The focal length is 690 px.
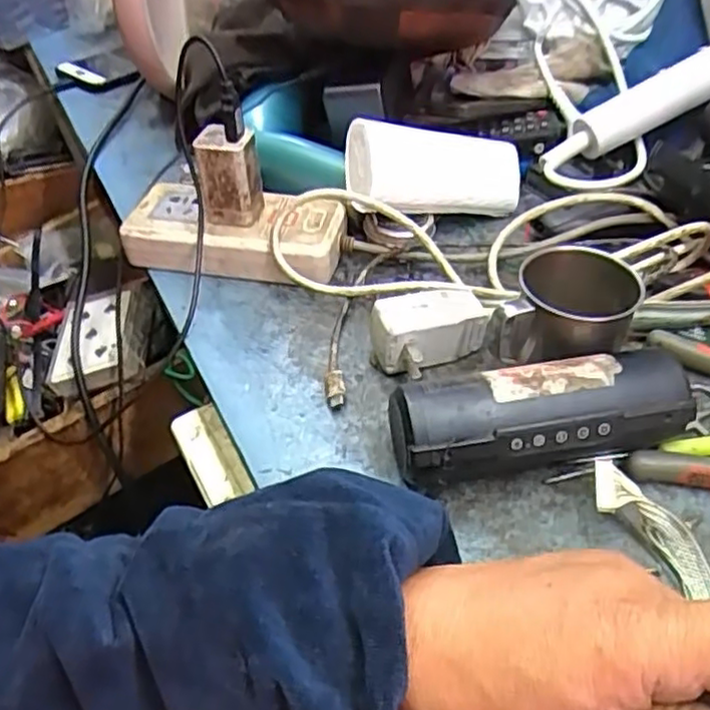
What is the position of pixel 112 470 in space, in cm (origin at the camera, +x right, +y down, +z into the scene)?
(-19.3, 9.3, 56.6)

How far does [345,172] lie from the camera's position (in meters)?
0.504

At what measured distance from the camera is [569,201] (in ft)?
1.626

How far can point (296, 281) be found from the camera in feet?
1.576

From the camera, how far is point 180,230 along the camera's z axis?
490 millimetres

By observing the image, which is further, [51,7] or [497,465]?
[51,7]

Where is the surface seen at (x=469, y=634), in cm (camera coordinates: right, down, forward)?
(3.8, 9.2, 22.3)

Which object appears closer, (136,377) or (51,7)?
(136,377)

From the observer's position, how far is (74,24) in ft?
2.814

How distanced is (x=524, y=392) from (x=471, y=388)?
2.6cm

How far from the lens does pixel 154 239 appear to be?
0.490m

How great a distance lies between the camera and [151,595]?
0.881 ft

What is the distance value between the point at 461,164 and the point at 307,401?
221 millimetres

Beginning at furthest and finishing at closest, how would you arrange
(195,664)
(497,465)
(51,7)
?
1. (51,7)
2. (497,465)
3. (195,664)

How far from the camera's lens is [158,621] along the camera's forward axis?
0.260 m

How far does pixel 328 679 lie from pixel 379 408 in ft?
0.621

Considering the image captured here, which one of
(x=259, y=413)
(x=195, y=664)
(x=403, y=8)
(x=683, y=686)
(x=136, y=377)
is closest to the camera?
(x=683, y=686)

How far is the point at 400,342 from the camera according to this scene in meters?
0.402

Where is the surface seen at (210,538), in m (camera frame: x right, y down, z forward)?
(-0.056, 0.071, 0.269)

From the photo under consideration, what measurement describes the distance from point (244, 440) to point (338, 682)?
18.5cm

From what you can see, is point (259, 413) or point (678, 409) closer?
point (678, 409)

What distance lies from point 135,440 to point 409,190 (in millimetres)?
307

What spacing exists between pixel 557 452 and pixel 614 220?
229mm
